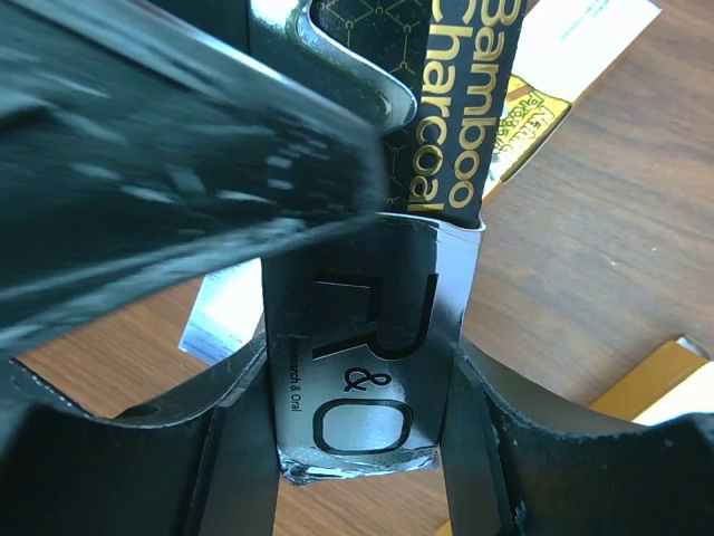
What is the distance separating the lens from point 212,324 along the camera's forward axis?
0.268 meters

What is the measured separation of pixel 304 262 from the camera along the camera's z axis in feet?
0.287

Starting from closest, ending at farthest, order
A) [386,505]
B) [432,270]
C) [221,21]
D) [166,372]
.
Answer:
[221,21]
[432,270]
[386,505]
[166,372]

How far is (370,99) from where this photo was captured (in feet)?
0.240

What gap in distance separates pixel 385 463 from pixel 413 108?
9.2 cm

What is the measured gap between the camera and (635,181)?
9.48 inches

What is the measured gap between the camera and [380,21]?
0.068 meters

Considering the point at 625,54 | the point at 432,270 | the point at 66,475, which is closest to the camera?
the point at 66,475

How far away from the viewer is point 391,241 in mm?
86

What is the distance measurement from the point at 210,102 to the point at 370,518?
12.04 inches

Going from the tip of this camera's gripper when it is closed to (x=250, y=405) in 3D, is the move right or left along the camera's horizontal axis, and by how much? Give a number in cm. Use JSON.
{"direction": "left", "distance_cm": 2.2}

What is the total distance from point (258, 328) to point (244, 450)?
18.4cm

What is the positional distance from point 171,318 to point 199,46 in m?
0.306

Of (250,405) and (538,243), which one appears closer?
(250,405)

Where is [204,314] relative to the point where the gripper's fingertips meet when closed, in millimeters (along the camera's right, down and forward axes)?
(-97, 6, 119)

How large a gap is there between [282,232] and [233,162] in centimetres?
1.1

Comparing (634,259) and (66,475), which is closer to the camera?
(66,475)

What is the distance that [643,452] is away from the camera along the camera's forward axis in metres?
0.038

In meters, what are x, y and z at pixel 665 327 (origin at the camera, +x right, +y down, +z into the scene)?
(0.167, 0.029, 0.242)

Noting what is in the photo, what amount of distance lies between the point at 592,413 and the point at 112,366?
0.354 metres

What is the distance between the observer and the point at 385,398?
10.8 cm

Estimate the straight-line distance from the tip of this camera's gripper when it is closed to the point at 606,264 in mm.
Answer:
171

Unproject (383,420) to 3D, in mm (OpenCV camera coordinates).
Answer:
(4, 37, 112)

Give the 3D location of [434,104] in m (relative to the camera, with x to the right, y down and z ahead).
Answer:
(0.012, -0.029, 0.074)

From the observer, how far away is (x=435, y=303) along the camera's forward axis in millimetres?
94

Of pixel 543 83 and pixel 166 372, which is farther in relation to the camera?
pixel 166 372

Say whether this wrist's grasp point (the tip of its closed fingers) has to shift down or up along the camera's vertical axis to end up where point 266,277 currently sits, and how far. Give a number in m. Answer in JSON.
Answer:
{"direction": "up", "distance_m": 0.017}
